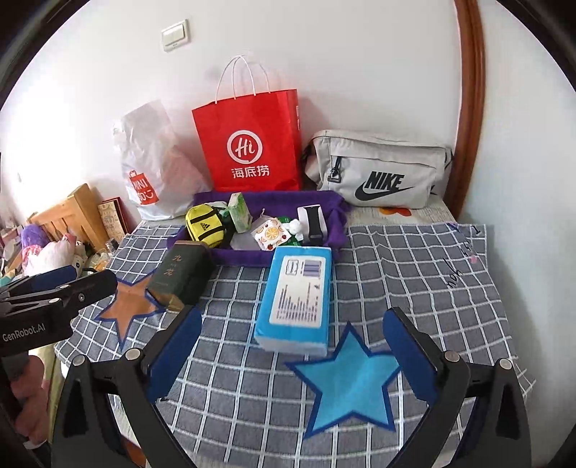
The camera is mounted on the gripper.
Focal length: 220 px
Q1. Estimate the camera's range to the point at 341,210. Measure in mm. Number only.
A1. 458

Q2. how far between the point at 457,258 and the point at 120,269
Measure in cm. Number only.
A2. 78.5

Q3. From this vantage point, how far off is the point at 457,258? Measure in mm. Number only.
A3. 370

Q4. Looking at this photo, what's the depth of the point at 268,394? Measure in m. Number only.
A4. 0.240

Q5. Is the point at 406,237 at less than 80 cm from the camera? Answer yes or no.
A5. Yes.

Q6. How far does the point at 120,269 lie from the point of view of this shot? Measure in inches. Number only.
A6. 17.2

